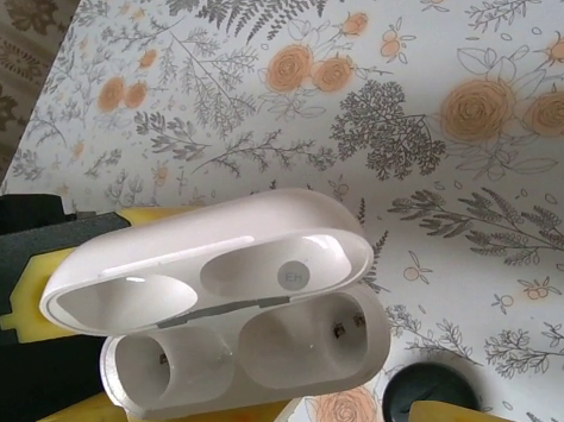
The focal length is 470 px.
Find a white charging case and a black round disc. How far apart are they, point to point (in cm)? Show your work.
White charging case: pixel (229, 304), depth ≈ 8.6 cm
Black round disc: pixel (421, 382), depth ≈ 23.8 cm
Difference in the image plane ≈ 10.6 cm
Depth difference = 23.8 − 8.6 = 15.2 cm
Straight-line distance = √(difference in the image plane² + depth difference²) = √(10.6² + 15.2²) = 18.5 cm
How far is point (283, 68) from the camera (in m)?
0.361
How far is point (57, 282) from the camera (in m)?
0.080
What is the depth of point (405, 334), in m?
0.265
